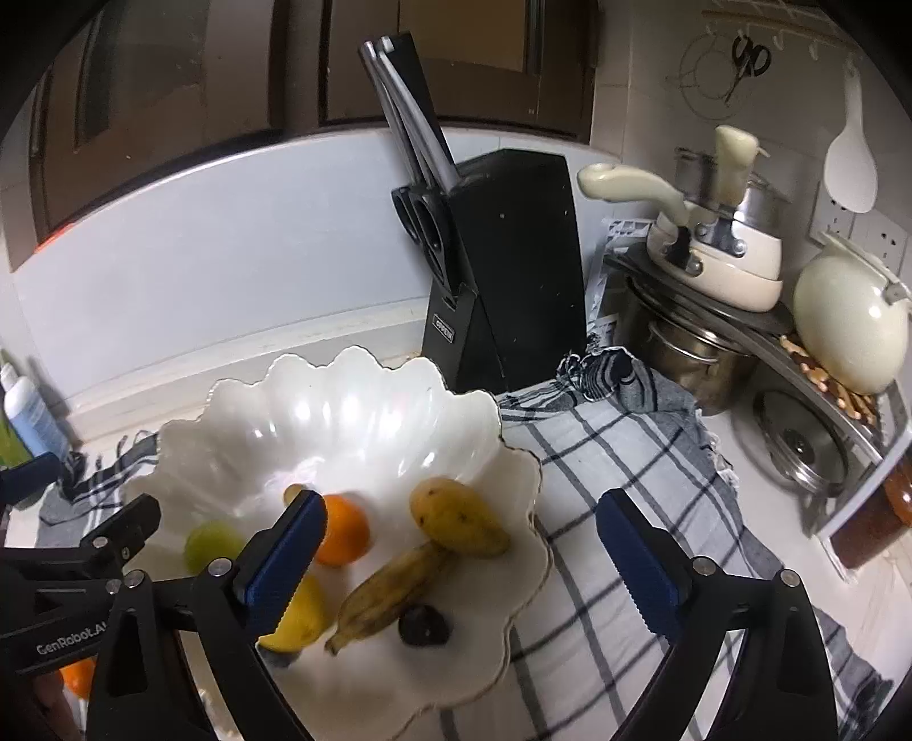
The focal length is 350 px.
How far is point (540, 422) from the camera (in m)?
0.329
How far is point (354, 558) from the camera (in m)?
0.198
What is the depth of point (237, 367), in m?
0.323
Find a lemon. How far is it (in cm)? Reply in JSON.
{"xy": [296, 622], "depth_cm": 13.8}
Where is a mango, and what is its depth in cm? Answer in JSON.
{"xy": [456, 519], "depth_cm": 18.1}
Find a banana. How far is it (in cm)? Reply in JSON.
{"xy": [393, 593], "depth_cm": 17.1}
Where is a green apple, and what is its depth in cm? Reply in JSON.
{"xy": [211, 545], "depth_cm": 16.0}
